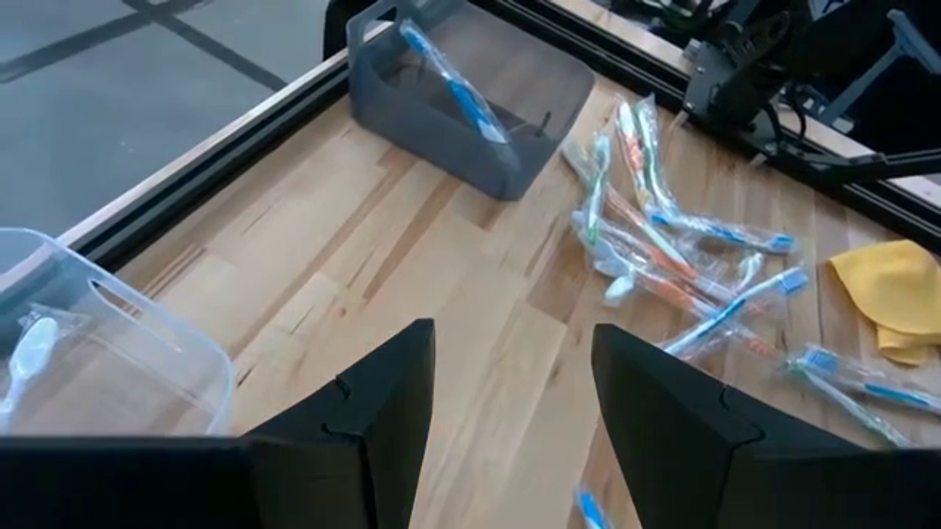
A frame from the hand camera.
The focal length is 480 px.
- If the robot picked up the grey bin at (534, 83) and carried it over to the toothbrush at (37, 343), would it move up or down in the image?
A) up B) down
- B) down
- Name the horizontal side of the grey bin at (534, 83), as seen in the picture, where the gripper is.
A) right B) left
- B) left
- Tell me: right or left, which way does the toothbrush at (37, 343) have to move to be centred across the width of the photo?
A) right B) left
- A) right
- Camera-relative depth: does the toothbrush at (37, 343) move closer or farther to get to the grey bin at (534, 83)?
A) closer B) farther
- B) farther
